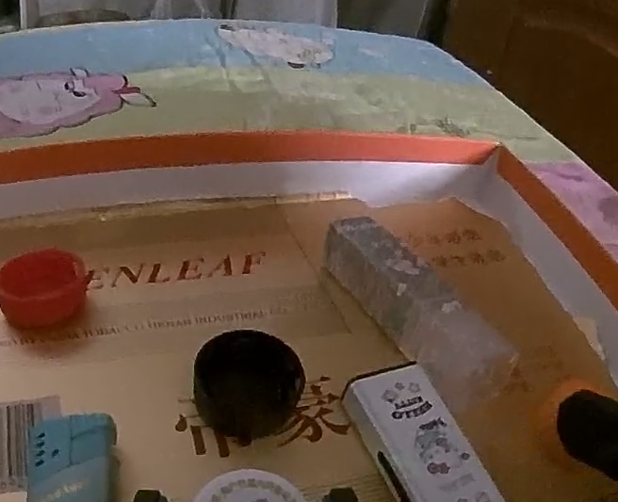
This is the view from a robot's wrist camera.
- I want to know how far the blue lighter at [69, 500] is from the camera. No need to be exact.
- about 11 centimeters
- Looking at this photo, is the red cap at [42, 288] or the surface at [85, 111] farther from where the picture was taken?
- the surface at [85, 111]
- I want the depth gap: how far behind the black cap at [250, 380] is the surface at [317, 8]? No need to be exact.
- about 114 centimeters
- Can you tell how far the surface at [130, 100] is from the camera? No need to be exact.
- about 32 centimeters
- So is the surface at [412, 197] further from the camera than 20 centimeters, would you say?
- yes
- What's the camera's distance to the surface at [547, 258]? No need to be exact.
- about 24 centimeters
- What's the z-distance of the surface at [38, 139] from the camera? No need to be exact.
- about 27 centimeters
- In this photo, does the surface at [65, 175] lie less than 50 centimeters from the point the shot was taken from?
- yes
